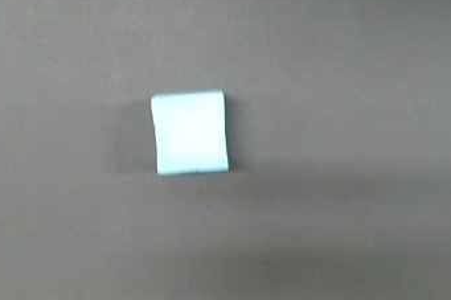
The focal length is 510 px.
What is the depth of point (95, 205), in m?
0.475
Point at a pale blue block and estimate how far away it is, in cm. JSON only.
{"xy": [188, 118], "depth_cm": 40.5}
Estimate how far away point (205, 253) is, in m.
0.486
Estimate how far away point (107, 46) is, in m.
0.442
